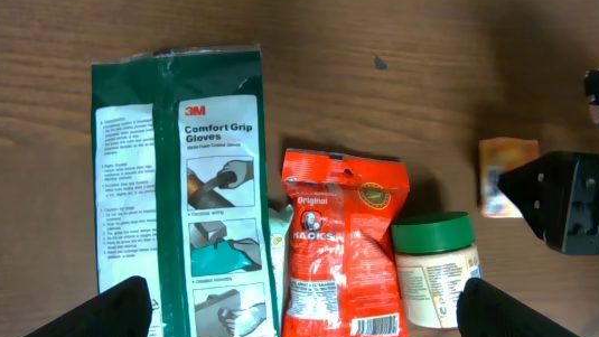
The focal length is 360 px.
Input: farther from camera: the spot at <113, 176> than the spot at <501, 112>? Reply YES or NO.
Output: NO.
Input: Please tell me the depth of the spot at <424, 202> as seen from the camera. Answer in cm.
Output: About 34.7 centimetres.
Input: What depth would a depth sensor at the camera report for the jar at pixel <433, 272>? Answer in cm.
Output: About 27.7 centimetres.
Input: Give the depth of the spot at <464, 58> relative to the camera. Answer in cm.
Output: About 37.1 centimetres.
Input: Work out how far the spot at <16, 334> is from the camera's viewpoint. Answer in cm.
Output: About 26.9 centimetres.
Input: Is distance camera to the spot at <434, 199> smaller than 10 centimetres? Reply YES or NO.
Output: NO.
